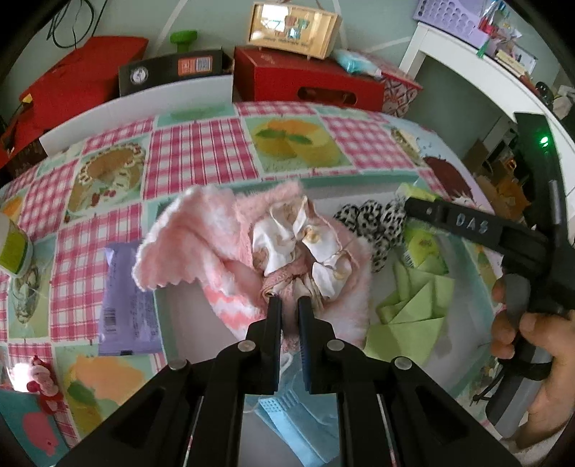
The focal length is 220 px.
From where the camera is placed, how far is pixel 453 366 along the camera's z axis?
0.153 meters

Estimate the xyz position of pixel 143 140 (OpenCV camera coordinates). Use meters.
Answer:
(-0.184, -0.137, 0.216)

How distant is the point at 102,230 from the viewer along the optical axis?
0.160 meters

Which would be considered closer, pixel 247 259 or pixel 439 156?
pixel 247 259

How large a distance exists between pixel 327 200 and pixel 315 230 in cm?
11.2

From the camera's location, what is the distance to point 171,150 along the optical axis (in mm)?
217

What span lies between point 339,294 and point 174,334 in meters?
0.111

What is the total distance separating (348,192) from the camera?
219 millimetres

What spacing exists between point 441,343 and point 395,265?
98 mm

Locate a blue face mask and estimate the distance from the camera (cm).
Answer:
[291,428], 9.5 cm

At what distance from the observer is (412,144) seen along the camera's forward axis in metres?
0.328

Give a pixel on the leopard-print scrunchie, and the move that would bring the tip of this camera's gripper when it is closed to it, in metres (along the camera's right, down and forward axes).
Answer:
(374, 223), offset (0.075, -0.055, 0.046)

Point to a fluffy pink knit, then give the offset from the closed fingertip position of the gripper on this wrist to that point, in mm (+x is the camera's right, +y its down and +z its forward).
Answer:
[201,244], offset (-46, -36, -15)

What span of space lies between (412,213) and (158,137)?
299 mm

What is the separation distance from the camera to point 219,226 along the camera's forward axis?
11.4 centimetres

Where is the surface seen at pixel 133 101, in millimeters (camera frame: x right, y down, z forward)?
(-250, -238, 234)

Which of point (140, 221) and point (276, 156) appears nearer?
point (140, 221)

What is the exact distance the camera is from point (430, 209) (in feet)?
0.463

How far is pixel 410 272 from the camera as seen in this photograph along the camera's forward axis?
17.6 cm

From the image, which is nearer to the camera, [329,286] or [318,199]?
[329,286]

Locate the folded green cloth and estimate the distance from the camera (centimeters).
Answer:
(413, 305), 15.3 centimeters
